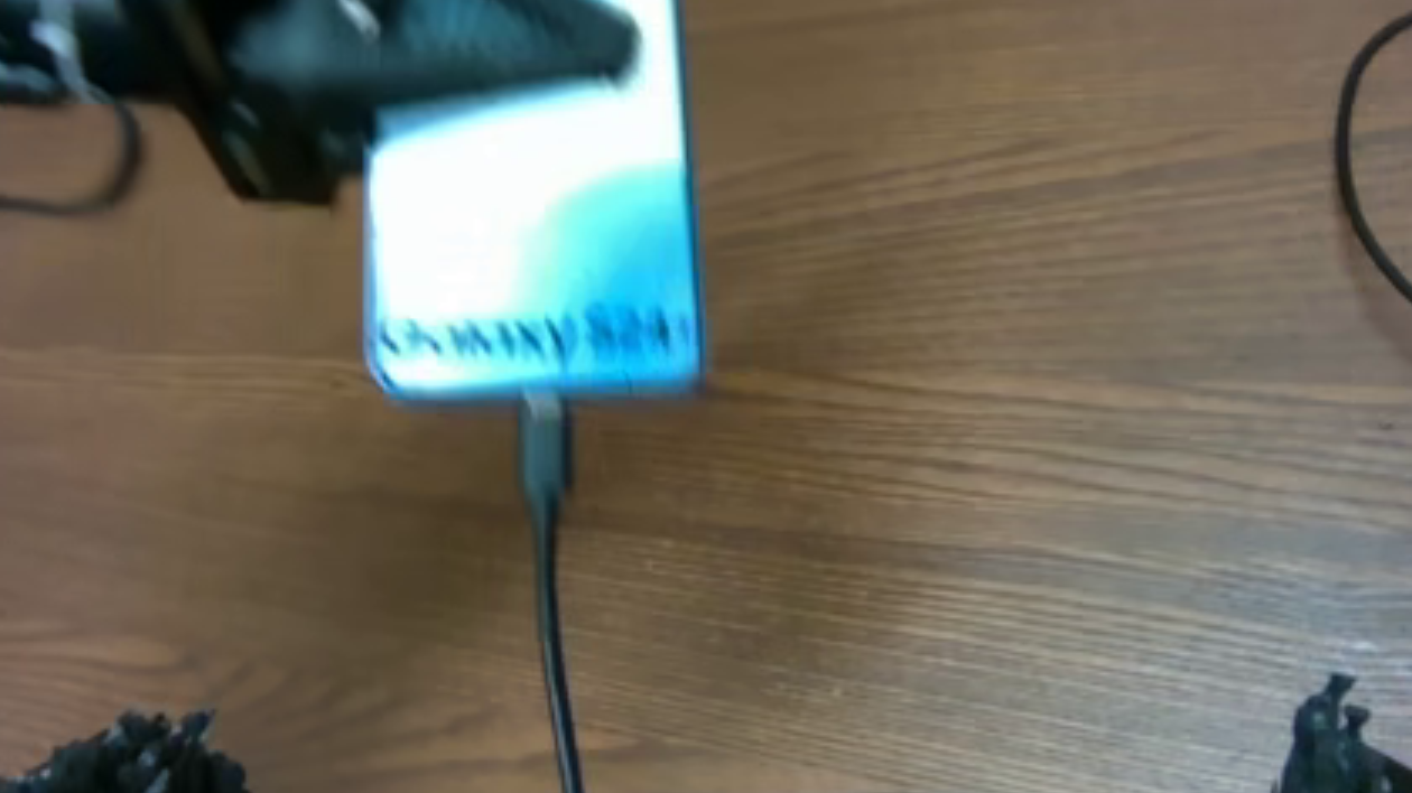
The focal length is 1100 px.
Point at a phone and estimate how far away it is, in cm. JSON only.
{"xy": [532, 240], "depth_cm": 25.9}
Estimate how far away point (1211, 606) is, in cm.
36.9
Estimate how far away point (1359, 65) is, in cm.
44.3
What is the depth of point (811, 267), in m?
0.50
